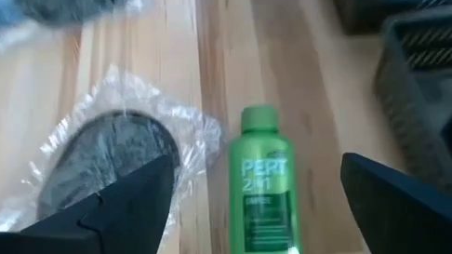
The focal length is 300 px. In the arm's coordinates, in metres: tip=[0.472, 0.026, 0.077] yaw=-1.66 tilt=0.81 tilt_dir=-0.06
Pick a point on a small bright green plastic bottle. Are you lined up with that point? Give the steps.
Small bright green plastic bottle: pixel (256, 192)
Going straight down, the gripper lands at: (259, 195)
Error right in the image: about -0.001 m
Error up in the image: about 0.002 m
Image right, in the arm's axes = (cos(yaw), sin(yaw)) = (cos(-1.66), sin(-1.66)) = (-0.089, -0.996)
Image up, in the arm's axes = (-sin(yaw), cos(yaw)) = (0.996, -0.089)
Move = error right * image right + error up * image up = -0.001 * (-0.089, -0.996) + 0.002 * (0.996, -0.089) = (0.002, 0.001) m
Goal = tip + move = (0.472, 0.026) + (0.002, 0.001) = (0.474, 0.027) m
Length of the move = sqrt(0.002^2 + 0.001^2) = 0.002 m
Lined up (within 0.02 m)? 0.002 < 0.02, so yes
